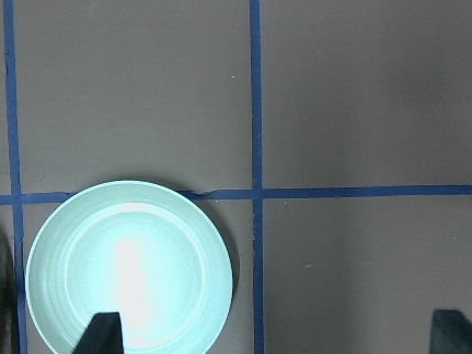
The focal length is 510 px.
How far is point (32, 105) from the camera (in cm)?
50.1
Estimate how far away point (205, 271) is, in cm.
50.6
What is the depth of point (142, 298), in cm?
51.2
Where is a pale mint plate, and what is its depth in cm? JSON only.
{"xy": [128, 247], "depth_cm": 50.7}
